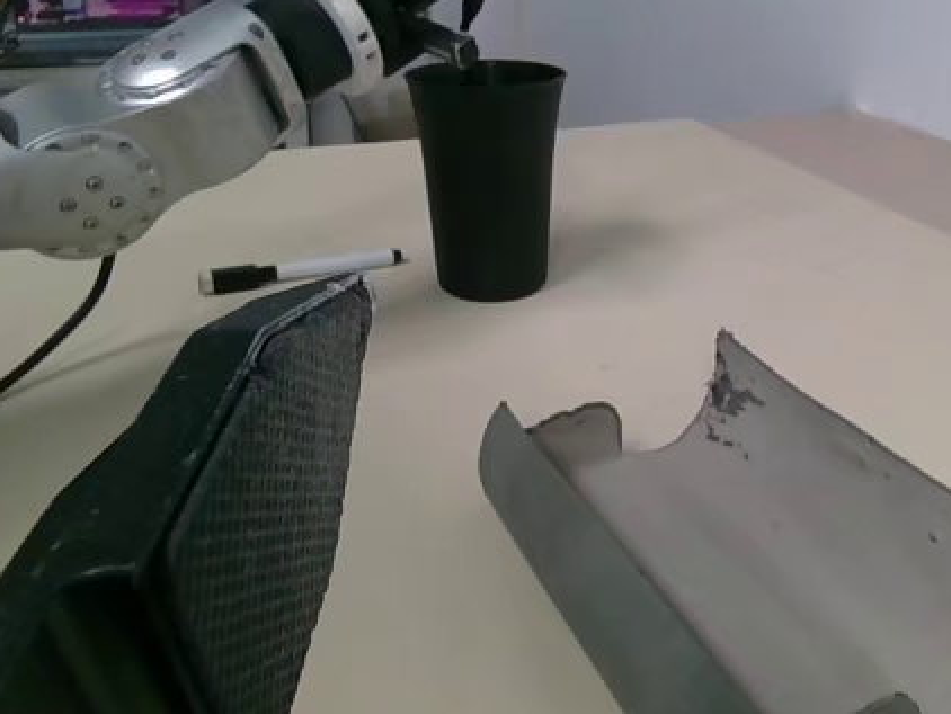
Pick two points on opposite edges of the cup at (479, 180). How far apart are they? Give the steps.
True size ≈ 6.4 cm
Endpoints: (427, 180), (550, 180)
Apparent size = 550 - 427 = 123 px
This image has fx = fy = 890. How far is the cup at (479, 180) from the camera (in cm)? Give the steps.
Distance = focal length * true size / apparent size = 890 * 6.4 / 123 = 46.3 cm
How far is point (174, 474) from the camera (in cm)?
6.0
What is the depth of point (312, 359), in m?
0.082
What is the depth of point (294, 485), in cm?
7.5
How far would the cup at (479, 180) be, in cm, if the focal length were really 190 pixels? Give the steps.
Distance = focal length * true size / apparent size = 190 * 6.4 / 123 = 9.9 cm
